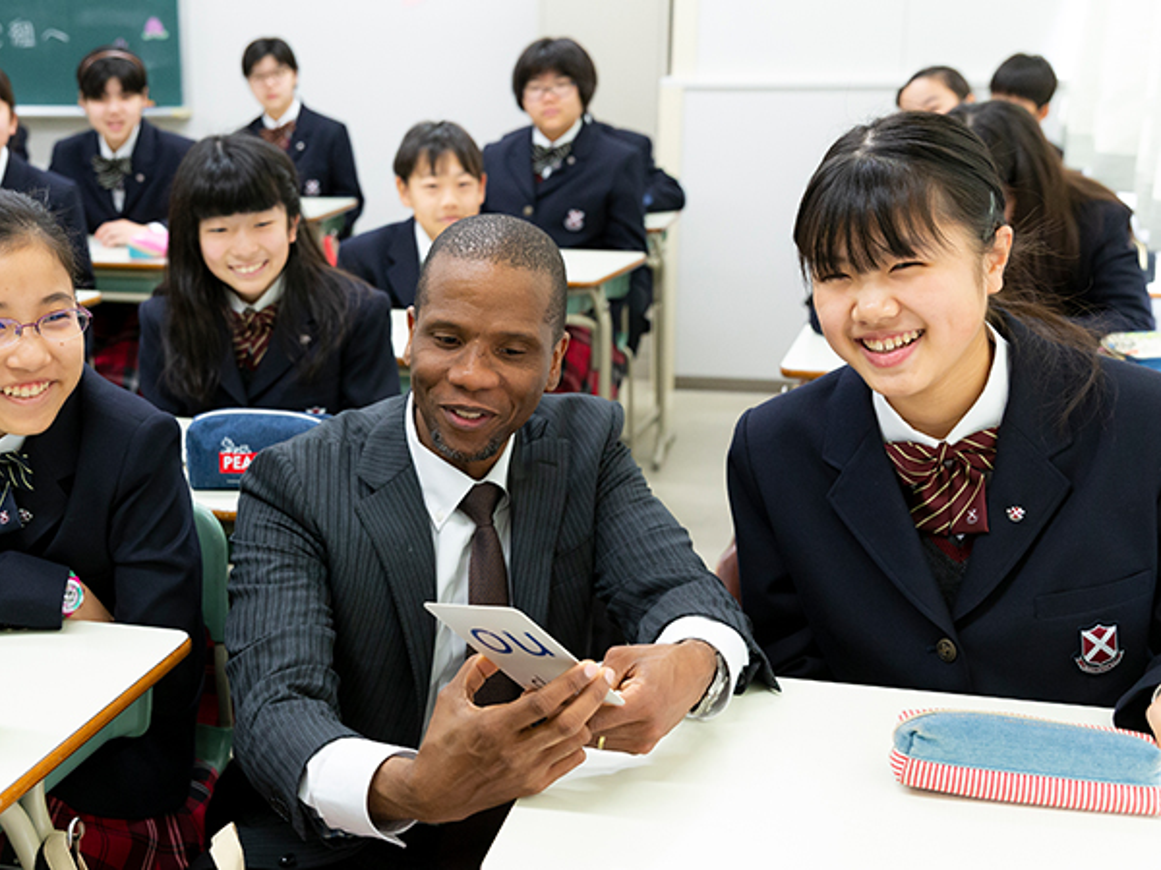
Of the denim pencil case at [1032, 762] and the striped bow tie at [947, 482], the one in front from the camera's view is the denim pencil case.
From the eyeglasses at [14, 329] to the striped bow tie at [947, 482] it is 0.78 m.
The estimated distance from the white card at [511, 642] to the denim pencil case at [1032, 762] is 0.36 m.
